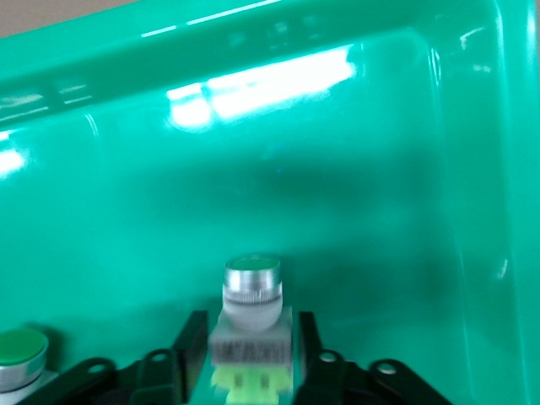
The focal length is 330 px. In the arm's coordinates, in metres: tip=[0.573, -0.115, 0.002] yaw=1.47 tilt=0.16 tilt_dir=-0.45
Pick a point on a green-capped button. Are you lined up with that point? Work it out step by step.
Green-capped button: pixel (251, 316)
Going straight down, the gripper lands at: (252, 329)
Gap right in the image ≈ 0.003 m
Gap up in the image ≈ 0.021 m
Image right, in the arm's axes = (cos(yaw), sin(yaw)) = (cos(1.47), sin(1.47)) = (0.101, 0.995)
Image up, in the arm's axes = (-sin(yaw), cos(yaw)) = (-0.995, 0.101)
Move = gap right * image right + gap up * image up = 0.003 * (0.101, 0.995) + 0.021 * (-0.995, 0.101) = (-0.021, 0.005) m
Target = tip + move = (0.573, -0.115) + (-0.021, 0.005) = (0.552, -0.110) m
Distance to move = sqrt((-0.021)^2 + 0.005^2) = 0.022 m
Lined up (within 0.02 m)? 0.022 >= 0.02, so no
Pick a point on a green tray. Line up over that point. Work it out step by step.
Green tray: pixel (337, 169)
Going straight down, the gripper lands at: (252, 329)
Gap right in the image ≈ 0.041 m
Gap up in the image ≈ 0.080 m
Image right, in the arm's axes = (cos(yaw), sin(yaw)) = (cos(1.47), sin(1.47)) = (0.101, 0.995)
Image up, in the arm's axes = (-sin(yaw), cos(yaw)) = (-0.995, 0.101)
Move = gap right * image right + gap up * image up = 0.041 * (0.101, 0.995) + 0.080 * (-0.995, 0.101) = (-0.075, 0.049) m
Target = tip + move = (0.573, -0.115) + (-0.075, 0.049) = (0.498, -0.066) m
Distance to move = sqrt((-0.075)^2 + 0.049^2) = 0.090 m
Lined up already (within 0.02 m)? 0.090 >= 0.02, so no
